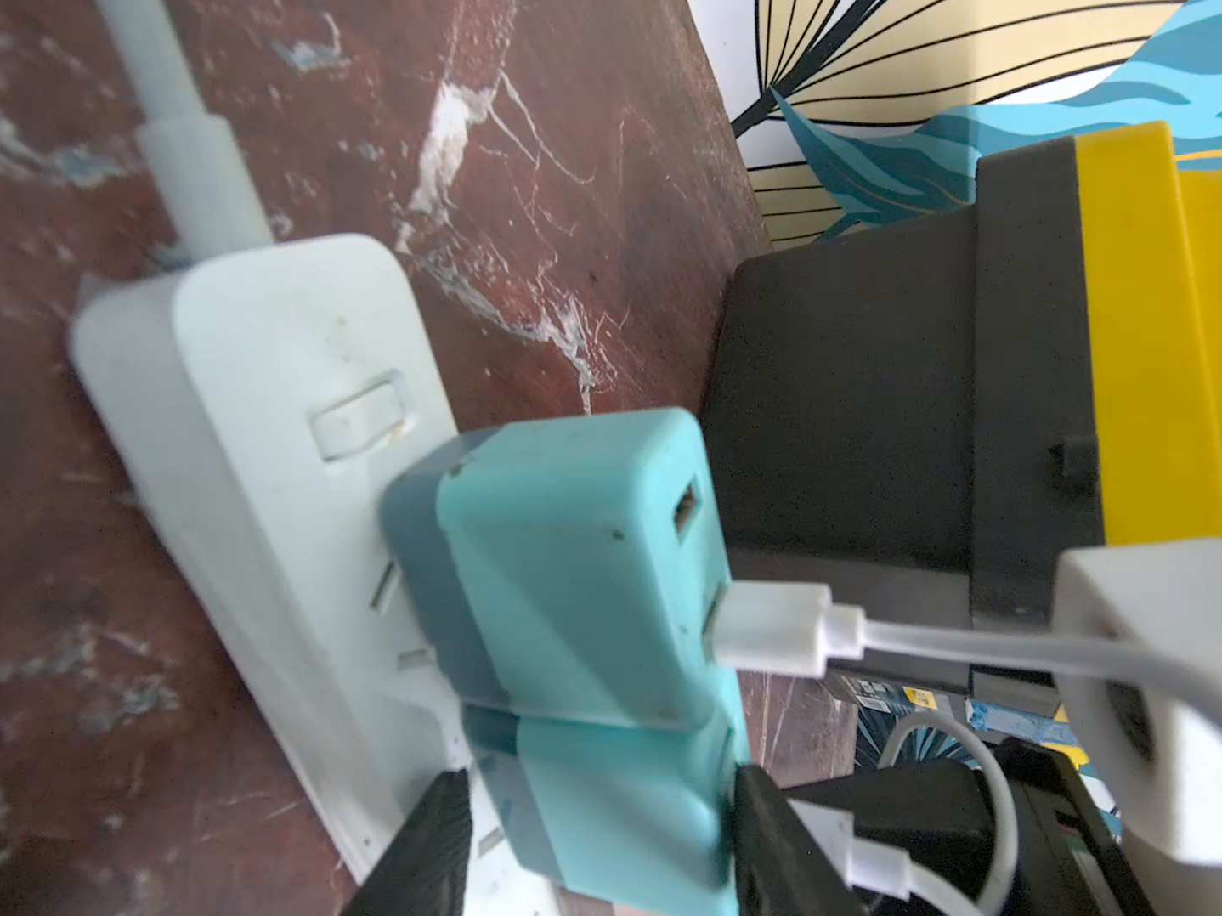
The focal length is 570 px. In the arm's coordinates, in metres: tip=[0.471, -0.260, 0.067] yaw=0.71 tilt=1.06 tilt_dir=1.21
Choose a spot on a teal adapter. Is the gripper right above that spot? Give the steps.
Teal adapter: at (629, 842)
Going straight down, the gripper lands at: (594, 790)
Error right in the image: about -0.001 m
Error up in the image: about -0.006 m
Image right, in the arm's axes = (cos(yaw), sin(yaw)) = (cos(0.71), sin(0.71)) = (0.758, 0.652)
Image up, in the arm's axes = (-sin(yaw), cos(yaw)) = (-0.652, 0.758)
Move = error right * image right + error up * image up = -0.001 * (0.758, 0.652) + (-0.006) * (-0.652, 0.758) = (0.003, -0.005) m
New position = tip + move = (0.471, -0.260) + (0.003, -0.005) = (0.474, -0.265) m
Length of the move = sqrt(0.003^2 + (-0.005)^2) = 0.006 m
Lined up (within 0.02 m)? 0.006 < 0.02, so yes
